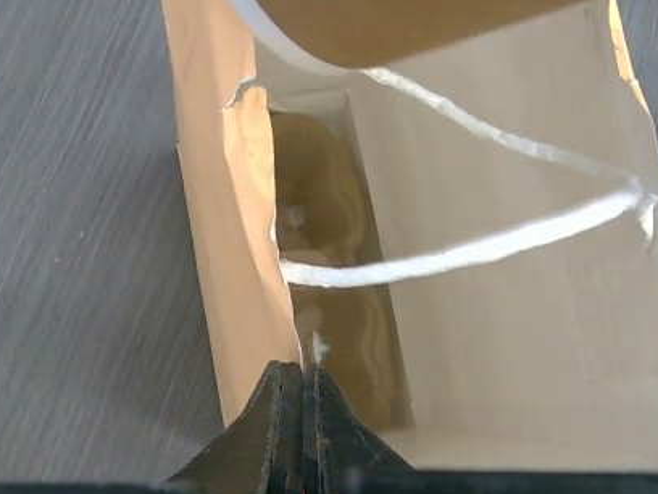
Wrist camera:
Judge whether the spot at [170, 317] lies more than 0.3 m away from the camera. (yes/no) yes
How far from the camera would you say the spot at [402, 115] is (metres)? 0.325 m
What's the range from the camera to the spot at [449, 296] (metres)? 0.311 m
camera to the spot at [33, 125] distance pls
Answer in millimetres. 408 mm
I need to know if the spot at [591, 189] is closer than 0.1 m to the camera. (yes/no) no
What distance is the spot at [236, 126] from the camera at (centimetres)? 16.1 cm
